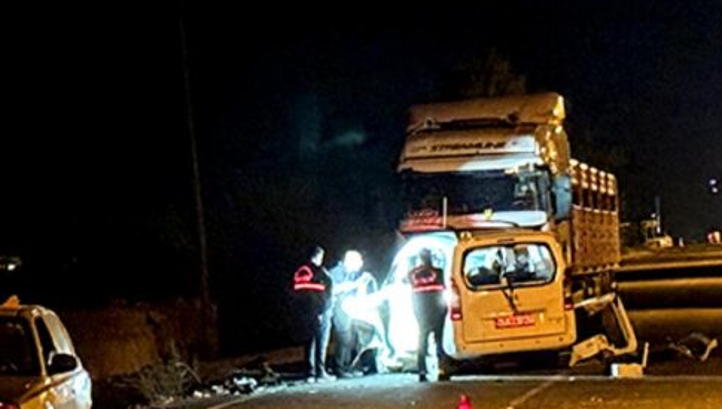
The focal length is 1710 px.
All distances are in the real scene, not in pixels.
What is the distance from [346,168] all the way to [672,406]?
107ft

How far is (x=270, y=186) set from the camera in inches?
1643

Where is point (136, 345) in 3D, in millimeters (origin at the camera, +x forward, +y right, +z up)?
(28058, -3691, -2322)

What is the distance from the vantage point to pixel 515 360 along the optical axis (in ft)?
76.4

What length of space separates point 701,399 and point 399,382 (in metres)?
5.06

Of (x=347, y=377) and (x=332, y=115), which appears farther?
(x=332, y=115)

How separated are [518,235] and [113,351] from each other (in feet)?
25.4

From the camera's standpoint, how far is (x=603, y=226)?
3298cm

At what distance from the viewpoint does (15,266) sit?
38704 mm

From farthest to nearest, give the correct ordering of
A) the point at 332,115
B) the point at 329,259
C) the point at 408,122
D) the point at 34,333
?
the point at 332,115
the point at 329,259
the point at 408,122
the point at 34,333

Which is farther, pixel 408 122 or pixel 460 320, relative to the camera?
pixel 408 122

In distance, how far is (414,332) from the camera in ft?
76.7

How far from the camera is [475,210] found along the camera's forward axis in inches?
1060

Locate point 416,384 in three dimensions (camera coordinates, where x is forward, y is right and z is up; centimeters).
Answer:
(2236, 72, -236)

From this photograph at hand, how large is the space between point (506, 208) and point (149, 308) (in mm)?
7690

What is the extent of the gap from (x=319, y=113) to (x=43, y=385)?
3852cm

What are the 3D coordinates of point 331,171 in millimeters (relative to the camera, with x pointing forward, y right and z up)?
(49841, -868, 955)

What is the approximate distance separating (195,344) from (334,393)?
954 cm

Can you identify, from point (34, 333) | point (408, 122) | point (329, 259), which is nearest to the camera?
point (34, 333)

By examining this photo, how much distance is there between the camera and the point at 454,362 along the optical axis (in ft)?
74.3

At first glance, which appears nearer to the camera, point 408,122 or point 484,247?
point 484,247

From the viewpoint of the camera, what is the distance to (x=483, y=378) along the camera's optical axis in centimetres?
2290

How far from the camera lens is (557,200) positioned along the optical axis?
27038 millimetres
